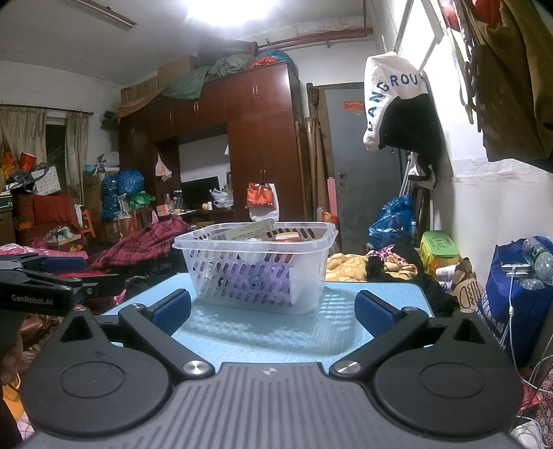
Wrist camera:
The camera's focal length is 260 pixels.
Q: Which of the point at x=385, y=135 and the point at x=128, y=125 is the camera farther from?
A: The point at x=128, y=125
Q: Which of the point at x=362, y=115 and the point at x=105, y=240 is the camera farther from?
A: The point at x=105, y=240
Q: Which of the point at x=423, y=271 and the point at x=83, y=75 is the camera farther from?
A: The point at x=83, y=75
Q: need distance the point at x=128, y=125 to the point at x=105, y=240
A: Roughly 5.6 feet
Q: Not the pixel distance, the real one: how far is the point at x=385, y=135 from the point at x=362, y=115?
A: Roughly 5.2 feet
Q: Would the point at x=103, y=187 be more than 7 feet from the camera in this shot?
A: Yep
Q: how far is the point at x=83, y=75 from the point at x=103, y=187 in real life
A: Roughly 6.8 feet
